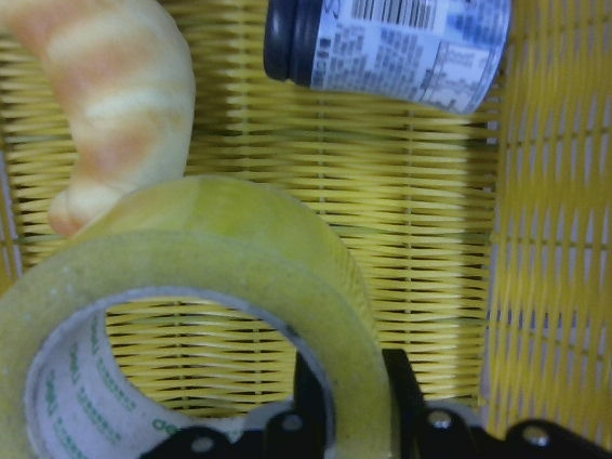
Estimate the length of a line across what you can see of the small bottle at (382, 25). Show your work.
True size ≈ 7.6 cm
Edges: (268, 6), (505, 46)
Size in the image = √((505 − 268)² + (46 − 6)²) = 240 px
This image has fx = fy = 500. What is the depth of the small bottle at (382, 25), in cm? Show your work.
Depth = focal length × true size / size in the image = 500 × 7.6 / 240 = 15.8 cm
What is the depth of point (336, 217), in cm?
22.4
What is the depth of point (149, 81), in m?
0.172
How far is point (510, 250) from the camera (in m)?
0.221
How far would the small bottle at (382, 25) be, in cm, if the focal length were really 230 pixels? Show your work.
Depth = focal length × true size / size in the image = 230 × 7.6 / 240 = 7.3 cm
